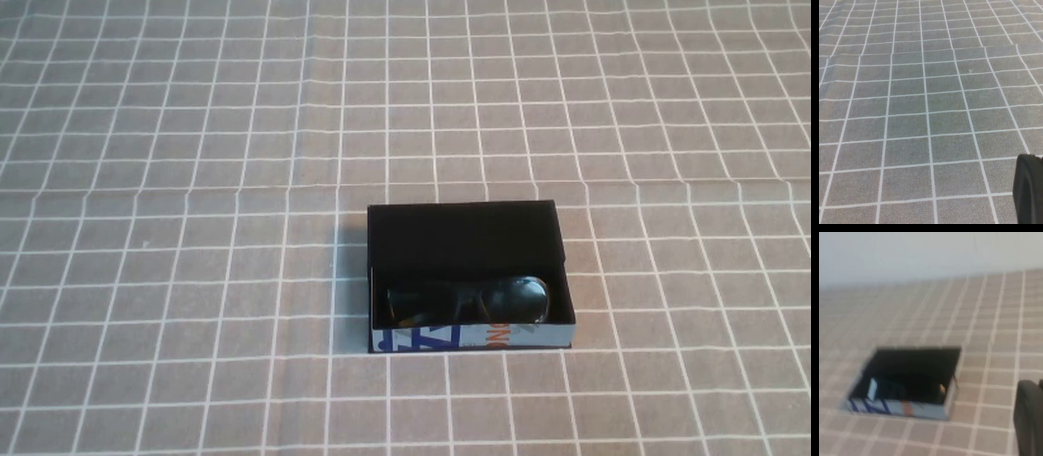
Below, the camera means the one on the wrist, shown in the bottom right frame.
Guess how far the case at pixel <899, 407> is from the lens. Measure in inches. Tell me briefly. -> The depth of the case at pixel <899, 407> is 16.0 in.
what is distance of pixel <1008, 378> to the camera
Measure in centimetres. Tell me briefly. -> The distance from the camera to pixel <1008, 378> is 44.4 cm.
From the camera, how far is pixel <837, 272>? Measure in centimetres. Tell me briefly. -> Relative to the camera, pixel <837, 272> sits at a depth of 84.1 cm.
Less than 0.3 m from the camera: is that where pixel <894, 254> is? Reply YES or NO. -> NO.
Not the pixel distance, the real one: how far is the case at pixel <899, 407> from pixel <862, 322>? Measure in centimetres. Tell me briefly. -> The actual distance between the case at pixel <899, 407> and pixel <862, 322> is close to 32.0 cm.
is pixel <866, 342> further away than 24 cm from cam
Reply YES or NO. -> YES.
